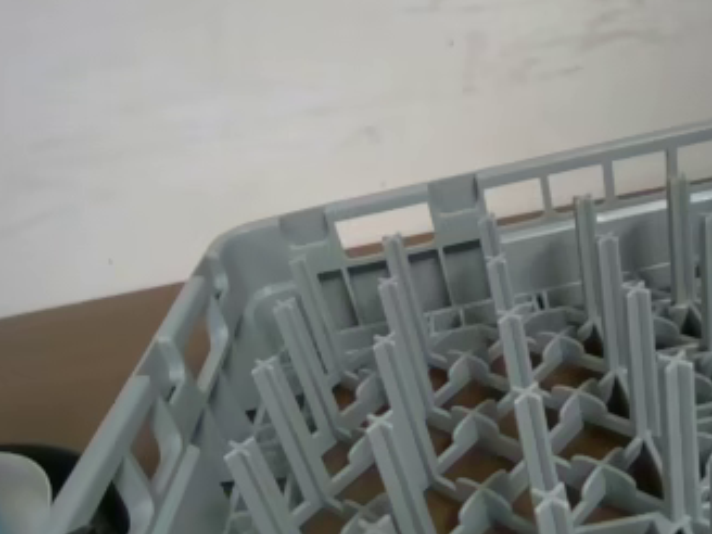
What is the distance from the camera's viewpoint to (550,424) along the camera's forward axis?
0.34m

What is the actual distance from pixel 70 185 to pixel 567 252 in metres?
0.44

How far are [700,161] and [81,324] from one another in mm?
529

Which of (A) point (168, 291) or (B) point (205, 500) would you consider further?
(A) point (168, 291)

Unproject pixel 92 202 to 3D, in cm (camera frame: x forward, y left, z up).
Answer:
(65.8, 22.7, 5.5)

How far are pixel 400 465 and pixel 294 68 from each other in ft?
1.33

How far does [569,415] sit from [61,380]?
40.2cm

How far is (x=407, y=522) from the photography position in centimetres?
26.5

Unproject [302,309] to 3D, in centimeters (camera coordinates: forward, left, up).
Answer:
(46.4, 3.2, -2.8)

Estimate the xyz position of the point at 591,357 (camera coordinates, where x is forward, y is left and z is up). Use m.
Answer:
(0.368, -0.128, -0.049)

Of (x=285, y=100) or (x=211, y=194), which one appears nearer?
(x=285, y=100)

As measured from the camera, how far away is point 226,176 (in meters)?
0.63

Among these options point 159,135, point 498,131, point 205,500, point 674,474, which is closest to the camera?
point 674,474

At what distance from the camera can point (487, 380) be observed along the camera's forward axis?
0.39m

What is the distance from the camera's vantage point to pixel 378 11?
0.56 m

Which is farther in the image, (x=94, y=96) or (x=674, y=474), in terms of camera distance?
(x=94, y=96)

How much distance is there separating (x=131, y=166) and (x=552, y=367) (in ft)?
1.38

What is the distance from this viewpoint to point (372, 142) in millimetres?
599

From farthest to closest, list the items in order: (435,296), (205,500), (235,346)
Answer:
1. (435,296)
2. (235,346)
3. (205,500)

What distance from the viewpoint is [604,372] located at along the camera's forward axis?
1.185 ft

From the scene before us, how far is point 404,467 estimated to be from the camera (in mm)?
259

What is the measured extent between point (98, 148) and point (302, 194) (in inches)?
6.85

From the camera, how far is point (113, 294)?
0.70 meters
